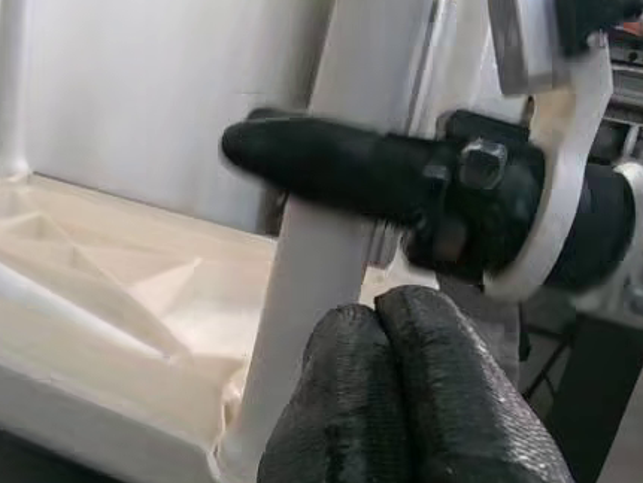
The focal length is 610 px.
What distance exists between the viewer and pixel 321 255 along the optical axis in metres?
0.21

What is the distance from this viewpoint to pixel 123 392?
0.28 metres

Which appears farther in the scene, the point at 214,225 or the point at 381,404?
the point at 214,225

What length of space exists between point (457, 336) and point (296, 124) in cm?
14.2

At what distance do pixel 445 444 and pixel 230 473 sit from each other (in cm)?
21.1

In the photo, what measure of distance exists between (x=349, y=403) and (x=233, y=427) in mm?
191

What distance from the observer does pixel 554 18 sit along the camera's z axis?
195 mm

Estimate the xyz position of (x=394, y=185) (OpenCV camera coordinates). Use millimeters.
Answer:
(25, -19, 202)

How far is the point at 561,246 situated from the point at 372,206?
0.07 metres

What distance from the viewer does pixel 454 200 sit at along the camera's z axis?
0.693 ft

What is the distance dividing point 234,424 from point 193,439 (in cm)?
2.6

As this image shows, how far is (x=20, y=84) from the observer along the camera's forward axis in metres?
0.61

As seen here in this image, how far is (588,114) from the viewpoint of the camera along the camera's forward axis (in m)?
0.20

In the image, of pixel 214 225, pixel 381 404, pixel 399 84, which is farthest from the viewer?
pixel 214 225

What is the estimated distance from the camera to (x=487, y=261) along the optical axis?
221 millimetres

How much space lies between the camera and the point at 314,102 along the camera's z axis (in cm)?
21.5

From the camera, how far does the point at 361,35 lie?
201mm

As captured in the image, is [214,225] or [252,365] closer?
[252,365]

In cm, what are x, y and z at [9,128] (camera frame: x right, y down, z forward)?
(-30.8, -11.1, 61.2)

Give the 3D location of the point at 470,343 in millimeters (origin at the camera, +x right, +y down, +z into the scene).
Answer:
(18, 13, 73)

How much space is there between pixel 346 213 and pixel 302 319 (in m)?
0.04

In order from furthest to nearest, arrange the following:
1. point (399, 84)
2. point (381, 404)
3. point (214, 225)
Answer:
point (214, 225), point (399, 84), point (381, 404)
